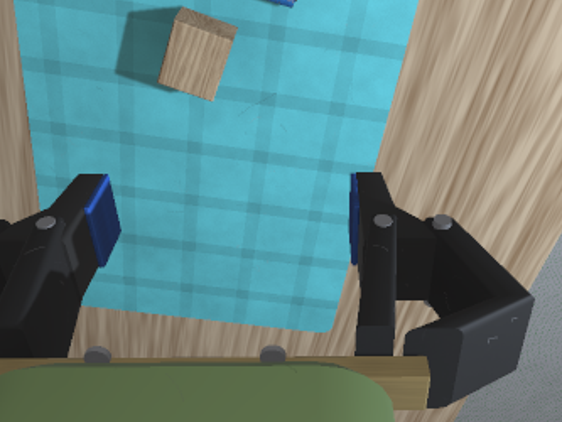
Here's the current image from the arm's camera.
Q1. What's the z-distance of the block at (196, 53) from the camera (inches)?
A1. Maybe 14.2 inches.

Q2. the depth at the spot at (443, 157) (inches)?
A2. That's 17.0 inches.

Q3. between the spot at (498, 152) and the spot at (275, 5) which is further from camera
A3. The spot at (498, 152).

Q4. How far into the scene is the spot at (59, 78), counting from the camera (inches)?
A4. It's 16.1 inches away.

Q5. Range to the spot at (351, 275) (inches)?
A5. 20.4 inches from the camera.

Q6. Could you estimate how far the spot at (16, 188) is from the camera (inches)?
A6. I'd say 18.7 inches.

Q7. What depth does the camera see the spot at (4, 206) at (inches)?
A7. It's roughly 19.2 inches from the lens.

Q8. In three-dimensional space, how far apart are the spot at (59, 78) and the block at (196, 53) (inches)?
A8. Around 4.5 inches, point to point.

